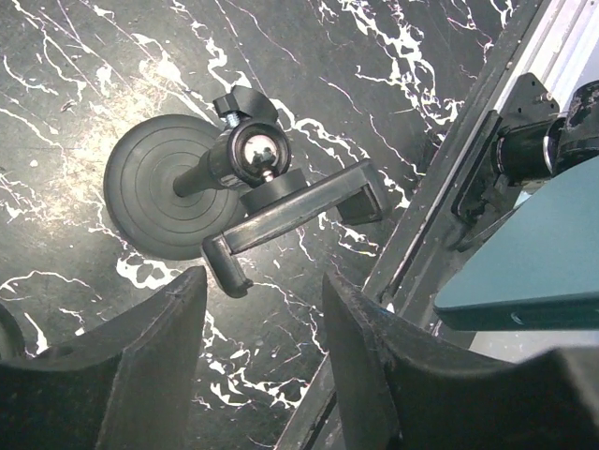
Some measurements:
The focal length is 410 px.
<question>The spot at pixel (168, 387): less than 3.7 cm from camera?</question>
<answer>no</answer>
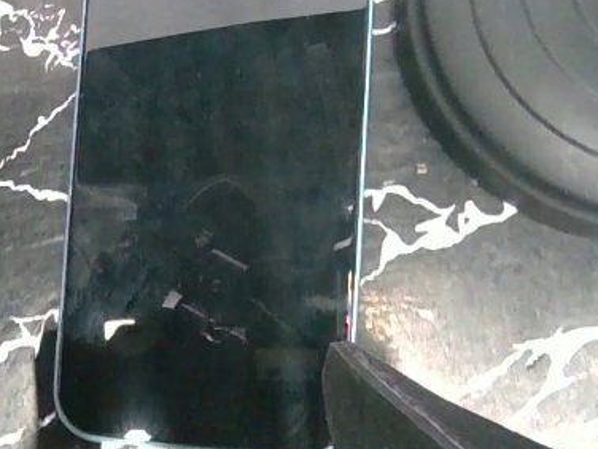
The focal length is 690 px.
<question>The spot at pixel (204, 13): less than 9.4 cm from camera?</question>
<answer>no</answer>
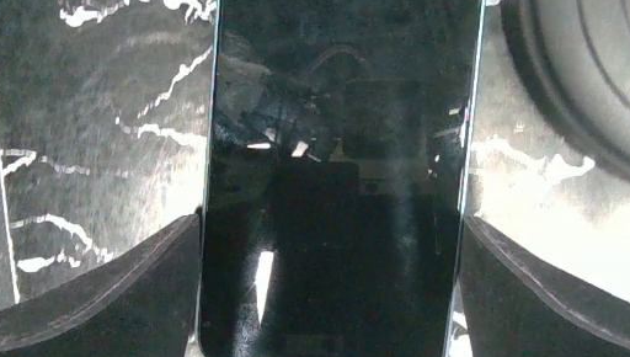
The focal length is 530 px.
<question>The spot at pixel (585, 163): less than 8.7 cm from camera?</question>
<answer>no</answer>
